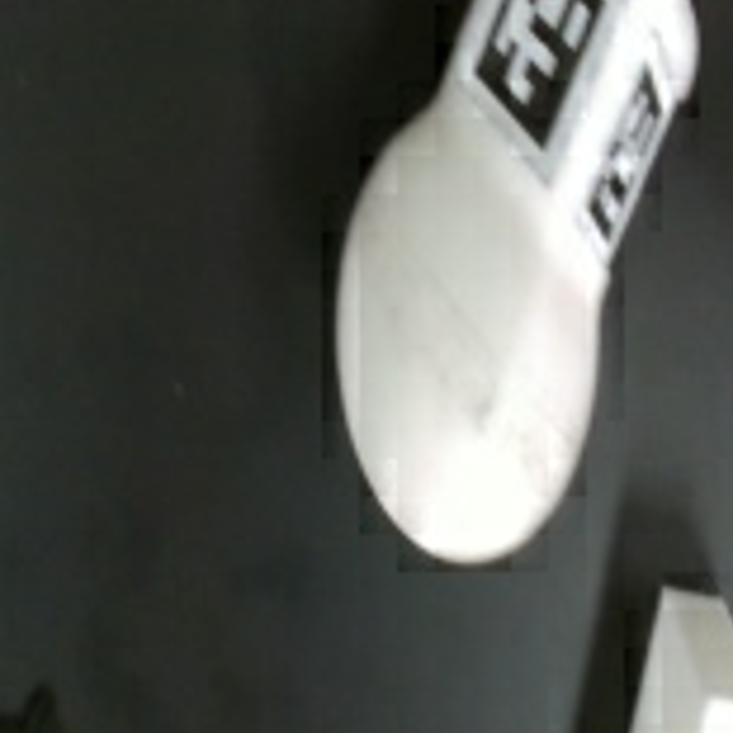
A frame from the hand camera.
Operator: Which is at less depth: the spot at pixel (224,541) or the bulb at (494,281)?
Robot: The bulb at (494,281)
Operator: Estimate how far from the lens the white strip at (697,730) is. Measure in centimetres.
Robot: Roughly 21.8 cm
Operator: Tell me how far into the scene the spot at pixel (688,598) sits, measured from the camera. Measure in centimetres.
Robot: Roughly 23.9 cm
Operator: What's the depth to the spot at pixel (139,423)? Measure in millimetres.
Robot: Roughly 213 mm
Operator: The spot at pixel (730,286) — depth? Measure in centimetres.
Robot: Roughly 21.5 cm
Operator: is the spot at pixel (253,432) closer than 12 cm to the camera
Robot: Nope
